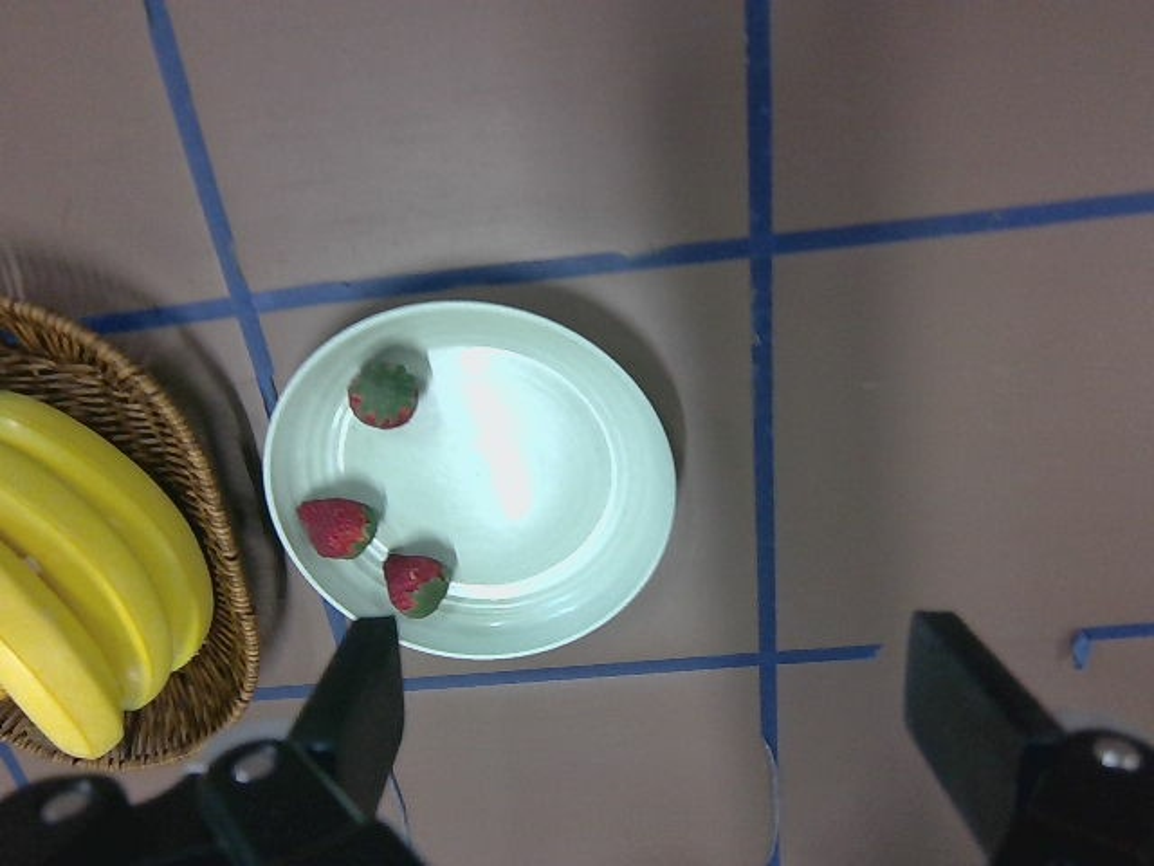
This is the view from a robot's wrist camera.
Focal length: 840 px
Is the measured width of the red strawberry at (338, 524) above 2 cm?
yes

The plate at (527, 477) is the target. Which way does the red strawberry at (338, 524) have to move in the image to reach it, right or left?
right

